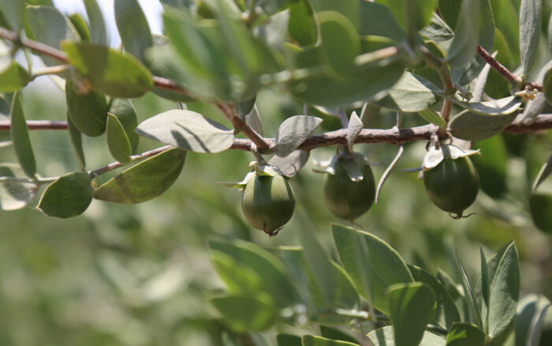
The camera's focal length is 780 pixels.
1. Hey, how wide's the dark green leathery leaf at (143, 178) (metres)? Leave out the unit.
0.011
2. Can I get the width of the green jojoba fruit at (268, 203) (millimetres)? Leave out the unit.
15
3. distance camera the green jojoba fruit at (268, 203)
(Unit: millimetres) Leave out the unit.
219
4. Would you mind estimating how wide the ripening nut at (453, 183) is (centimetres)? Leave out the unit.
1.6
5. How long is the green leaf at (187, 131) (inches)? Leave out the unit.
1.0
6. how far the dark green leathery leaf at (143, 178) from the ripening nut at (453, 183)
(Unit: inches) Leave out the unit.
3.5
